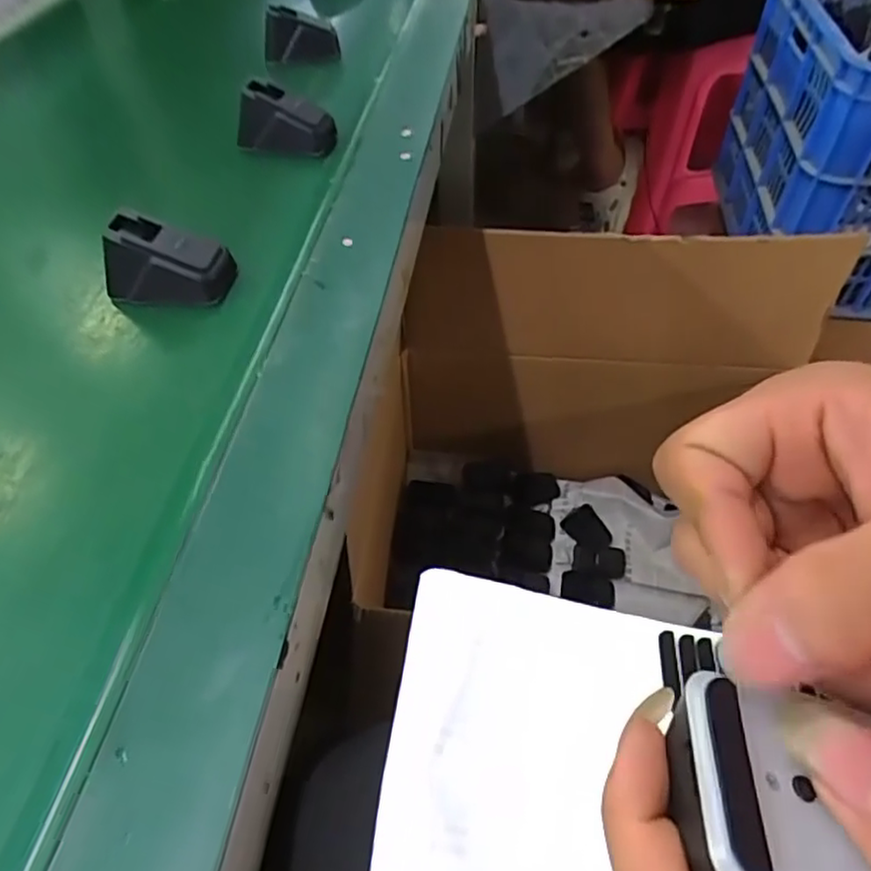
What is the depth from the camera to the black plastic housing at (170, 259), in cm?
38.4
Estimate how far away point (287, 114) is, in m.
0.483
